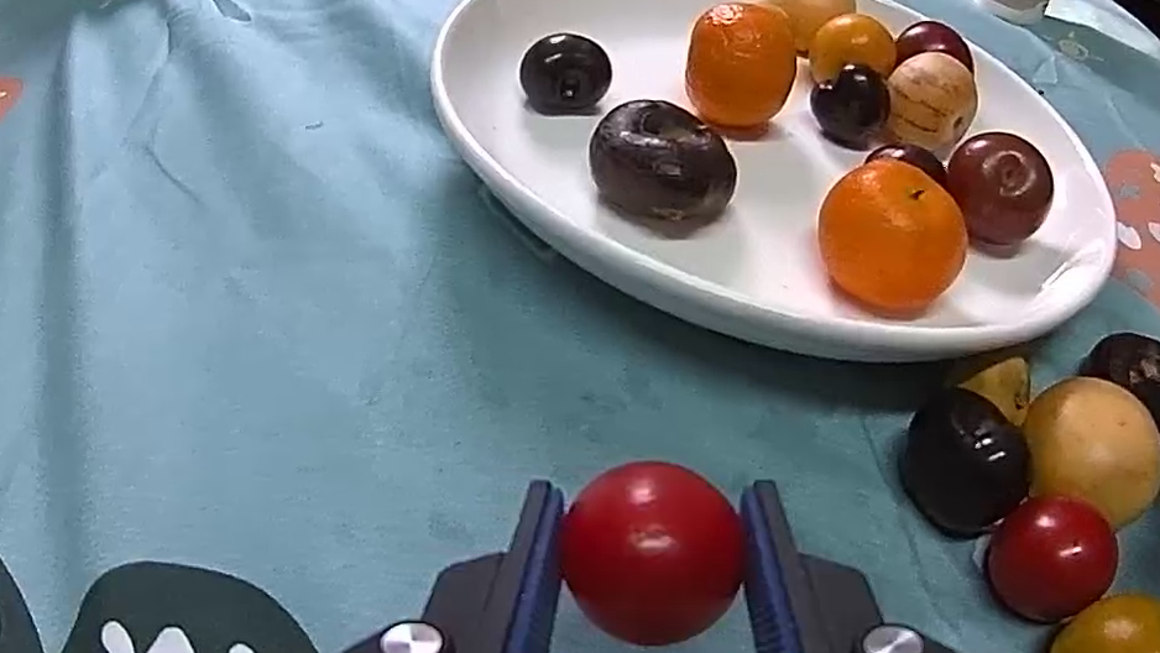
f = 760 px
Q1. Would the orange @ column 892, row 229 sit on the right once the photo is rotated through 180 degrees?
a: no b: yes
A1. a: no

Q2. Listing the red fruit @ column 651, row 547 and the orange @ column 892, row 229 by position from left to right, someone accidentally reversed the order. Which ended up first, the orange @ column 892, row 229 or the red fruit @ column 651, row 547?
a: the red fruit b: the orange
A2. b: the orange

